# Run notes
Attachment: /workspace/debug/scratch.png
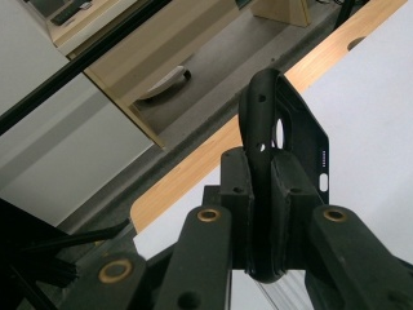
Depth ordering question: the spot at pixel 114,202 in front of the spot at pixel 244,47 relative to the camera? Yes.
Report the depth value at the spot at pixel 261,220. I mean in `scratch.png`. 0.1 m.
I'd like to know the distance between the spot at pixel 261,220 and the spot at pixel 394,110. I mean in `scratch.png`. 0.4 m.
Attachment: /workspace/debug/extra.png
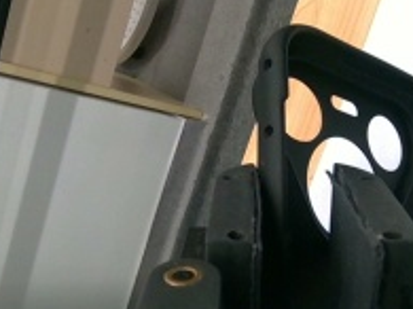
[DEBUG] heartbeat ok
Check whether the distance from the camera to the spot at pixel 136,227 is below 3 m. Yes.
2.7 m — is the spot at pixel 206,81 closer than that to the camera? Yes.
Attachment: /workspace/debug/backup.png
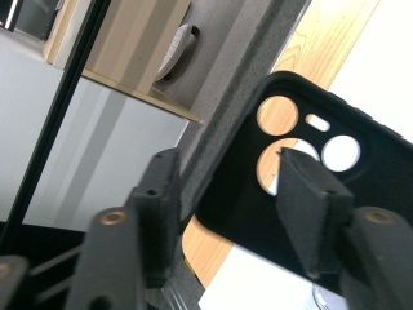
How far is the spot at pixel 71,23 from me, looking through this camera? 1.0 m.
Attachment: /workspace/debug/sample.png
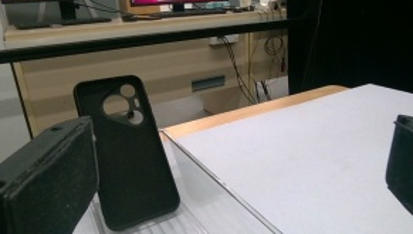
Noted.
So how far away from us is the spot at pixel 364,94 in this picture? 0.7 m.
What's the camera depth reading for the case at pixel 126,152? 0.3 m.
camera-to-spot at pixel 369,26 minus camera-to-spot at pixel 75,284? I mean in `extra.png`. -1.1 m.
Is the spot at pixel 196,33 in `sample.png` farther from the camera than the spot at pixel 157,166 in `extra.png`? No.
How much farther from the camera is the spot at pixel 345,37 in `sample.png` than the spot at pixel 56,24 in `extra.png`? 0.4 m.
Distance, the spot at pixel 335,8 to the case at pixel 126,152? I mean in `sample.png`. 1.5 m.
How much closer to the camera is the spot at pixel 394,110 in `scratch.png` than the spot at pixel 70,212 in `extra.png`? 1.0 m.
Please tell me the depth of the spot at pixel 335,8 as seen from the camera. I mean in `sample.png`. 1.5 m.
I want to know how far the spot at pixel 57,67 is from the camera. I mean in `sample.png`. 1.3 m.
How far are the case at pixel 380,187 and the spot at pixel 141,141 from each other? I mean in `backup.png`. 1.3 m.
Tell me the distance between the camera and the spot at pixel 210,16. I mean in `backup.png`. 1.6 m.
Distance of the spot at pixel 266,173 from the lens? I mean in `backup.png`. 0.3 m.
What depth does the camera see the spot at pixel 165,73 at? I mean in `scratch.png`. 1.5 m.
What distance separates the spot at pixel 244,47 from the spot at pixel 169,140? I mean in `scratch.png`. 0.8 m.
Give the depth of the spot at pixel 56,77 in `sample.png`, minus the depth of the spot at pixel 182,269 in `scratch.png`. 1.3 m.
